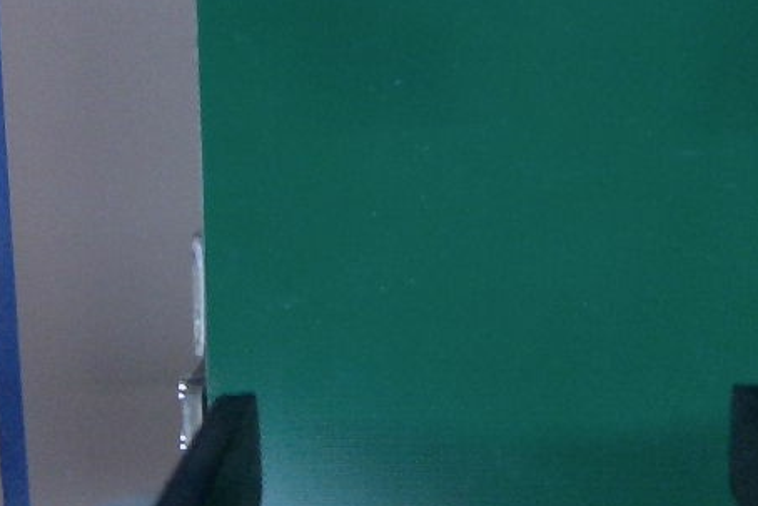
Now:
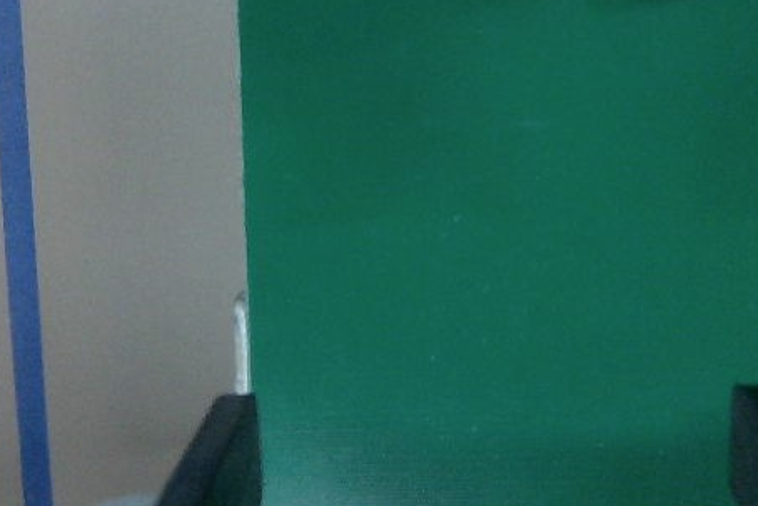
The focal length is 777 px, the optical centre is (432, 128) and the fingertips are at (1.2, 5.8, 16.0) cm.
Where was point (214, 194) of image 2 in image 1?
[179, 149]
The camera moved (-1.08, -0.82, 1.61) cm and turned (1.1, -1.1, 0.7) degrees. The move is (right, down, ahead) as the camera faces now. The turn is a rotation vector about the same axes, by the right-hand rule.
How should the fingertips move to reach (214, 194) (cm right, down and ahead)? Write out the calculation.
Same point in image 1: (179, 149)
Lens distortion: small
Without the rotation = (179, 149) rotated by (-1.1, 1.1, -0.7) degrees = (196, 167)
Shift in y = 167 − 194 = -27 px
Pixels from centre = 167 − 128 = 39 px
Depth = (focal length × move down − pixels from centre × move ahead) / shift = (777 × (-0.82) − 39 × 1.61) / (-27) = (-637.14 − 62.79) / (-27) = -699.93 / (-27) = 25.9 cm
Right of the camera = (x − centre x) × depth / focal length = (214 − 432) × 25.9 / 777 = -7.3 cm
Down from the camera = (y − centre y) × depth / focal length = (194 − 128) × 25.9 / 777 = 2.2 cm
From the fingertips = (right, down, depth) − fingertips = (-7.3, 2.2, 25.9) − (1.2, 5.8, 16.0) = (-8.5, -3.6, 9.9) cm
Would closing now pinch that exact spot? no
